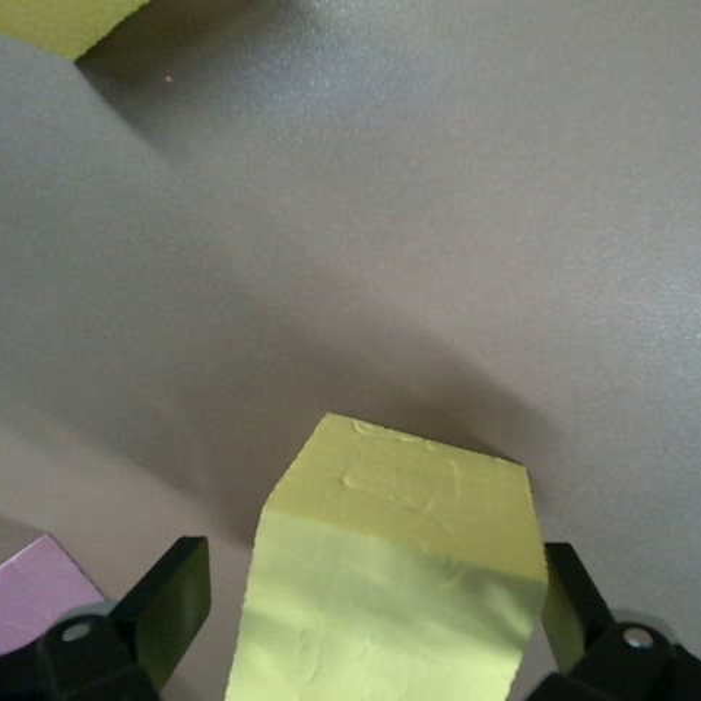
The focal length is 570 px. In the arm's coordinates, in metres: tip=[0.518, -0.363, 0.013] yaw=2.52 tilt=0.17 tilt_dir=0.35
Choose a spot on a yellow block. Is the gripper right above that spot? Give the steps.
Yellow block: at (399, 573)
Spot straight below the gripper: (376, 570)
Error right in the image: about 0.012 m
Error up in the image: about 0.026 m
Image right, in the arm's axes = (cos(yaw), sin(yaw)) = (cos(2.52), sin(2.52)) = (-0.813, 0.582)
Image up, in the arm's axes = (-sin(yaw), cos(yaw)) = (-0.582, -0.813)
Move = error right * image right + error up * image up = 0.012 * (-0.813, 0.582) + 0.026 * (-0.582, -0.813) = (-0.025, -0.014) m
Goal = tip + move = (0.518, -0.363) + (-0.025, -0.014) = (0.493, -0.377) m
Length of the move = sqrt((-0.025)^2 + (-0.014)^2) = 0.029 m
Lined up (within 0.02 m)? 0.029 >= 0.02, so no
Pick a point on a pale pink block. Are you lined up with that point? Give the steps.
Pale pink block: at (19, 599)
Spot straight below the gripper: (376, 570)
Error right in the image: about -0.115 m
Error up in the image: about -0.016 m
Image right, in the arm's axes = (cos(yaw), sin(yaw)) = (cos(2.52), sin(2.52)) = (-0.813, 0.582)
Image up, in the arm's axes = (-sin(yaw), cos(yaw)) = (-0.582, -0.813)
Move = error right * image right + error up * image up = -0.115 * (-0.813, 0.582) + (-0.016) * (-0.582, -0.813) = (0.103, -0.054) m
Goal = tip + move = (0.518, -0.363) + (0.103, -0.054) = (0.621, -0.417) m
Length of the move = sqrt(0.103^2 + (-0.054)^2) = 0.116 m
Lined up (within 0.02 m)? 0.116 >= 0.02, so no
